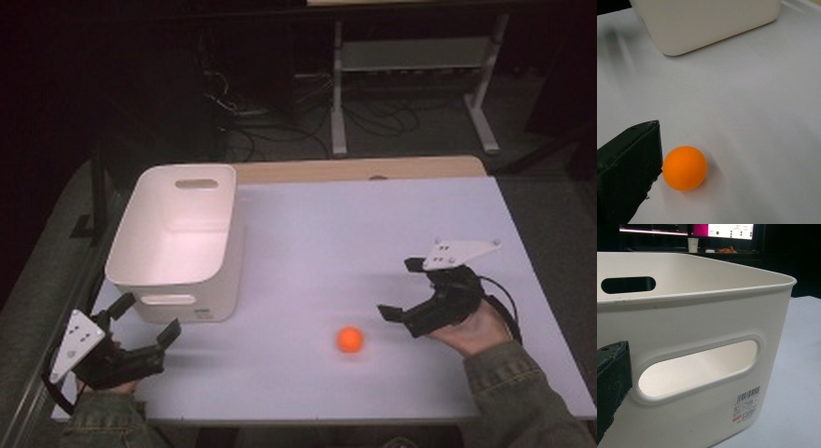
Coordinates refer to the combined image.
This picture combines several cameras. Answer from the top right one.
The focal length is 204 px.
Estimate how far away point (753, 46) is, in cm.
34.6
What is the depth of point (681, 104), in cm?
26.6
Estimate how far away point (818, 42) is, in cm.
34.3
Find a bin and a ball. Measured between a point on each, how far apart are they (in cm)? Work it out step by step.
Bin: pixel (705, 23), depth ~ 31.4 cm
Ball: pixel (684, 168), depth ~ 17.1 cm
Offset in the image plane ~ 18.5 cm
Depth offset = 31.4 - 17.1 = 14.3 cm
Total distance = sqrt(offset in the image plane**2 + depth offset**2) = sqrt(18.5**2 + 14.3**2) = 23.4 cm
